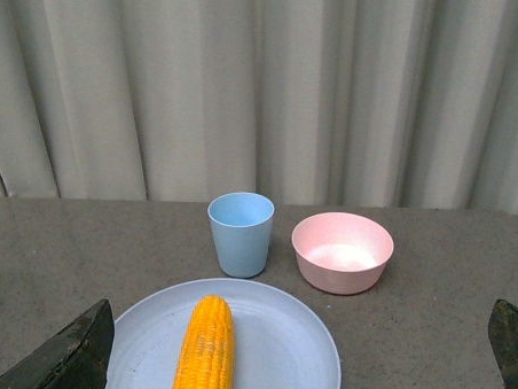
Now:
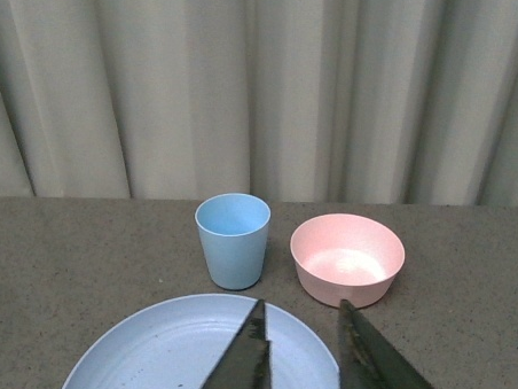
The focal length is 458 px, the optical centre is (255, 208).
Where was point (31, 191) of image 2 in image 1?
[57, 193]
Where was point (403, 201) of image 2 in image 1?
[397, 204]
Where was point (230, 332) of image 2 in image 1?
[238, 311]
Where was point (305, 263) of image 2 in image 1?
[305, 254]
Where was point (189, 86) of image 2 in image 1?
[203, 98]
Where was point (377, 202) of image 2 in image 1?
[372, 205]
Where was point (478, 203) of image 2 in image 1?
[466, 207]
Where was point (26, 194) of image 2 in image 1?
[53, 196]
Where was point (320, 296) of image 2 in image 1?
[318, 283]
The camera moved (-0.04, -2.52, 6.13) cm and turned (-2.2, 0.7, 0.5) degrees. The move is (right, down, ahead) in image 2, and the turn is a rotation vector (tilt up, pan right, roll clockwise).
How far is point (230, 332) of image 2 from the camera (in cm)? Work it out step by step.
Match in image 1: (238, 311)
Lens distortion: small
Without the rotation = (238, 311) rotated by (2.2, -0.7, -0.5) degrees = (233, 293)
Disparity in y = 293 - 332 = -39 px
Pixels from centre = 293 - 208 = 85 px
Depth = (focal length · move down - pixels from centre · move ahead) / disparity = (458 · (-2.52) - 85 · 6.13) / (-39) = (-1154.16 - 521.05) / (-39) = -1675.21 / (-39) = 43.0 cm
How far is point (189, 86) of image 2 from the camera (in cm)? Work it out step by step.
Match in image 1: (203, 98)
Lens distortion: small
Without the rotation = (203, 98) rotated by (2.2, -0.7, -0.5) degrees = (196, 80)
Disparity in x = 196 - 189 = 7 px, too small to triangulate
Depth ≈ 55.7 cm
